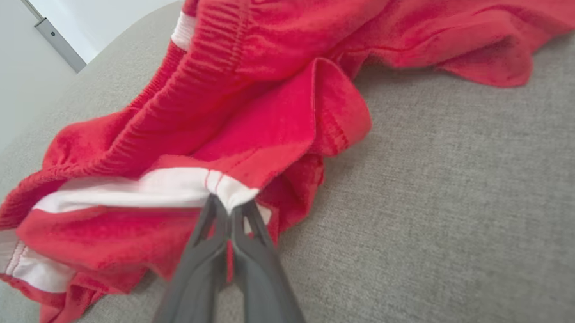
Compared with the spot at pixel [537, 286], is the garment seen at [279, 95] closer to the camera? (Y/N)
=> N
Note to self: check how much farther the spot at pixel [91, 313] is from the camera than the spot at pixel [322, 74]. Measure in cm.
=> 2.6 centimetres
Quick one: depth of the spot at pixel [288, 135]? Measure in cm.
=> 12.1 centimetres
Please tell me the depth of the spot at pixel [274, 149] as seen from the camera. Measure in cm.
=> 11.9 centimetres
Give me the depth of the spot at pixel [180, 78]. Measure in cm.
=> 11.1 centimetres
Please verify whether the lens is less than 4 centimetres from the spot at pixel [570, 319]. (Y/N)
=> N
